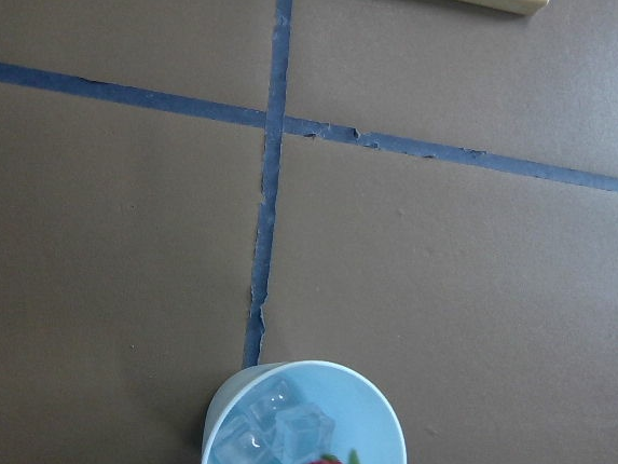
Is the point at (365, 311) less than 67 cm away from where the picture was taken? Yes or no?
yes
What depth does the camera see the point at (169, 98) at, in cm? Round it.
roughly 27 cm
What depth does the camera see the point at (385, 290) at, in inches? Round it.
roughly 11 in
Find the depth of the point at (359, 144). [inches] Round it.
roughly 12 in
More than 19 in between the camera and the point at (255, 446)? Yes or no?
no
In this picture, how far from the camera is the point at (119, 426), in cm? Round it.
roughly 24 cm
